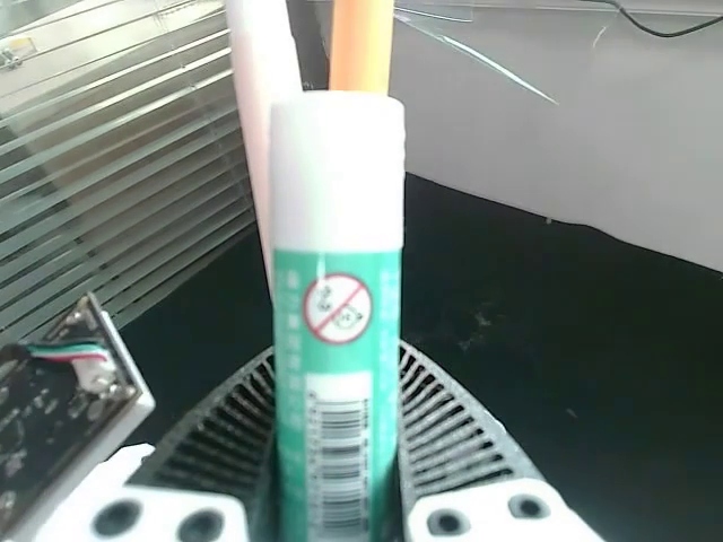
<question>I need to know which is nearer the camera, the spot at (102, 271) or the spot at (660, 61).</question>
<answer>the spot at (660, 61)</answer>
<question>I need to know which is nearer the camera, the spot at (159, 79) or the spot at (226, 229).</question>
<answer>the spot at (159, 79)</answer>
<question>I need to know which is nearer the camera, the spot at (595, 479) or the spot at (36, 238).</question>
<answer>the spot at (595, 479)</answer>
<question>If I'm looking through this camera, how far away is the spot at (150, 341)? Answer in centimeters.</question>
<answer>roughly 63.1 cm</answer>
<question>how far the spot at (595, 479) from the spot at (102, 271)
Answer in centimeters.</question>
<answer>roughly 58.0 cm</answer>
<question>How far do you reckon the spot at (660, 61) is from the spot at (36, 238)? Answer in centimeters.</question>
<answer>roughly 63.6 cm</answer>
